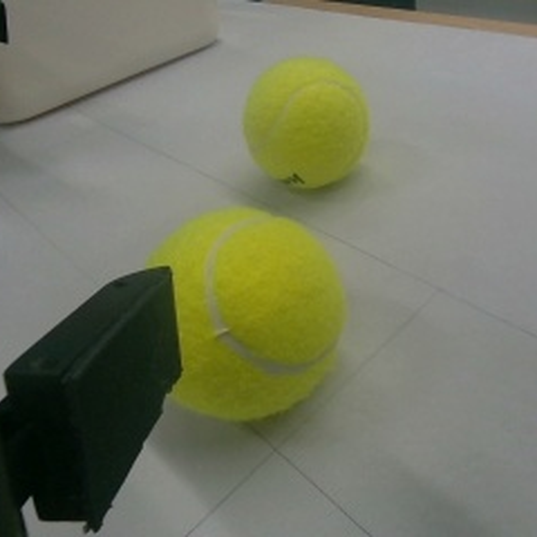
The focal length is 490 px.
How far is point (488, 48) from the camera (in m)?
0.401
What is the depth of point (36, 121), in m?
0.387
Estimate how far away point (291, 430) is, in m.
0.161
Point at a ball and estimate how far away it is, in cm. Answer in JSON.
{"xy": [258, 289], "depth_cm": 13.4}
